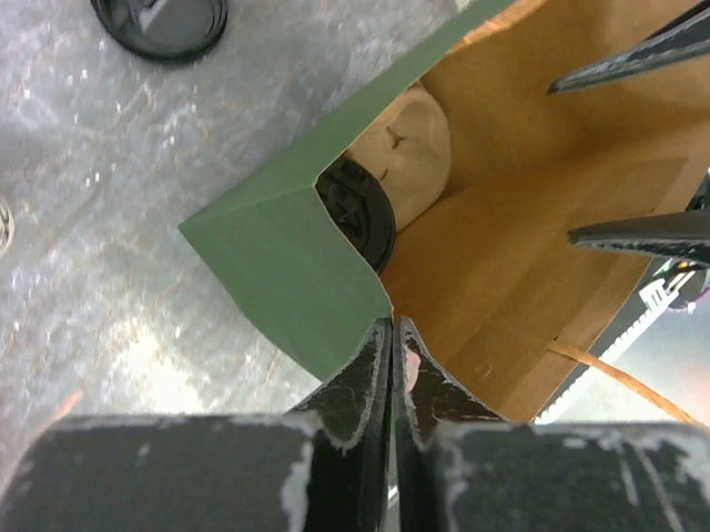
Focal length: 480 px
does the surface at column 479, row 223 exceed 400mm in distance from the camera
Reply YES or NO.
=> NO
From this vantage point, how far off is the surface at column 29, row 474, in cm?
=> 3.4cm, roughly.
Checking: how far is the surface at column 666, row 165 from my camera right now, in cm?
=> Roughly 21.9cm from the viewpoint.
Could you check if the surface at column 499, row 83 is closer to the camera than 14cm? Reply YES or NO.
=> NO
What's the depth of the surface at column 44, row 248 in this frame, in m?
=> The depth is 0.371m.
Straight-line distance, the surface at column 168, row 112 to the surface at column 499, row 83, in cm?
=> That's roughly 25.6cm.
